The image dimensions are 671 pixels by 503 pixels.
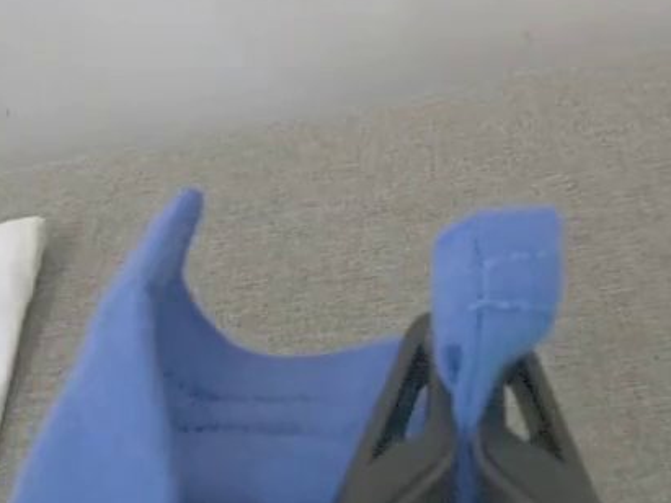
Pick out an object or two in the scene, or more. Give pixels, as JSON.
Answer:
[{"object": "blue sleeve", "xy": [119, 497]}]

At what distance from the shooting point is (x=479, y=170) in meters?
0.301

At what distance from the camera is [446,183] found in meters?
0.300

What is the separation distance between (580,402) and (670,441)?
0.092 ft

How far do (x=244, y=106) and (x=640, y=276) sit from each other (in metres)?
0.253

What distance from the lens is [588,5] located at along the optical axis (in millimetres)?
394

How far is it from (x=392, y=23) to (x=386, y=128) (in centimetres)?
9.3

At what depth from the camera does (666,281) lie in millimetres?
252

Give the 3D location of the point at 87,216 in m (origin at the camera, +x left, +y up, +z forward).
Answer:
(0.096, 0.014, 0.335)

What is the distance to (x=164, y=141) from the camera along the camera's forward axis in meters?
0.459

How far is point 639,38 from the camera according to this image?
1.351 feet

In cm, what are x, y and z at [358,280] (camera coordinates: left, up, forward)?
(-0.8, -1.0, 28.0)

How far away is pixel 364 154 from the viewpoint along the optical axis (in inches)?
12.72

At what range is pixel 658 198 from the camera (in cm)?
27.3
